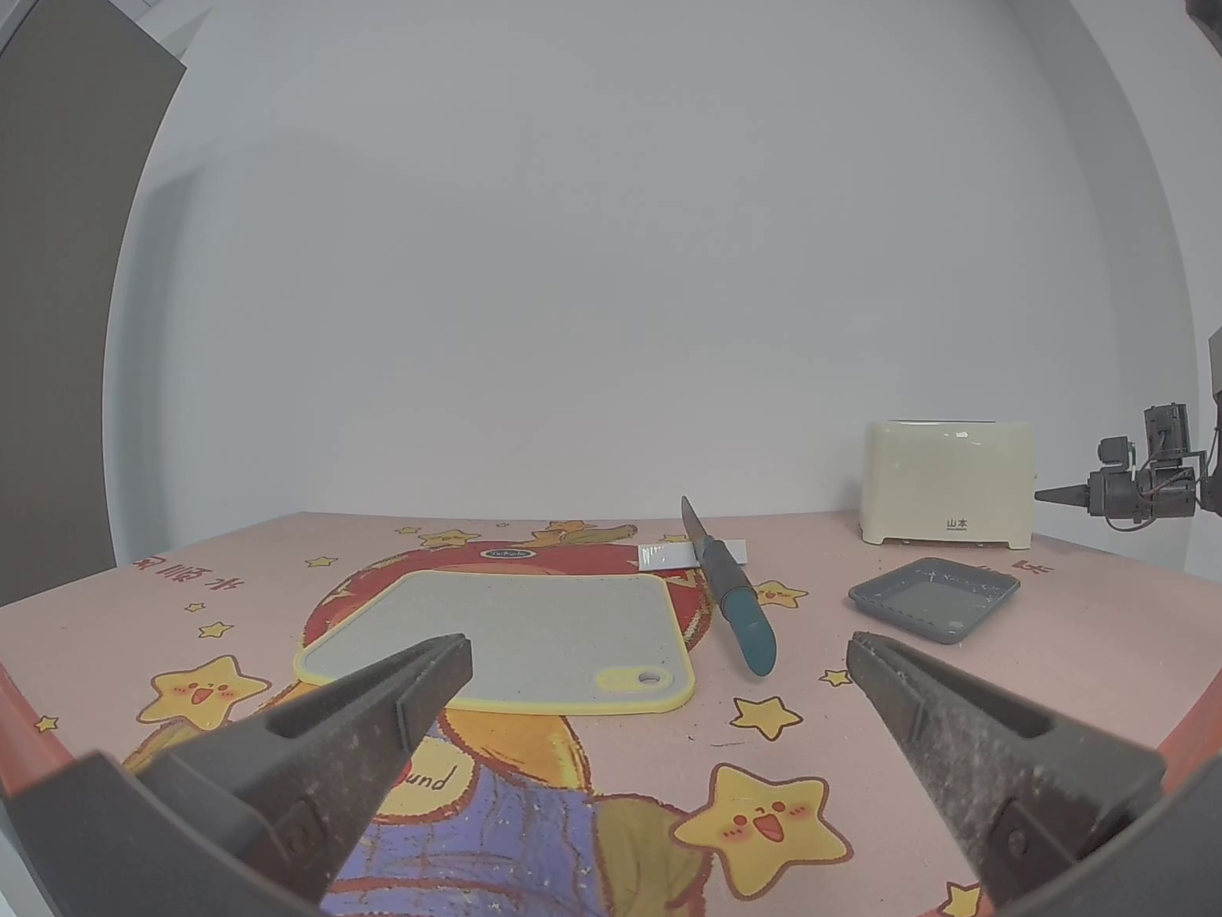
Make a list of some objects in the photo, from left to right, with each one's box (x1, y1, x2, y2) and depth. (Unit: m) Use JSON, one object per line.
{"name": "white cutting board", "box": [295, 571, 695, 715], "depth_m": 0.256}
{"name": "knife with teal handle", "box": [681, 496, 777, 676], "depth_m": 0.233}
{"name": "dark gray square tray", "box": [849, 557, 1020, 644], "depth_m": 0.297}
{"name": "cream toaster", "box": [860, 421, 1036, 549], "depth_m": 0.447}

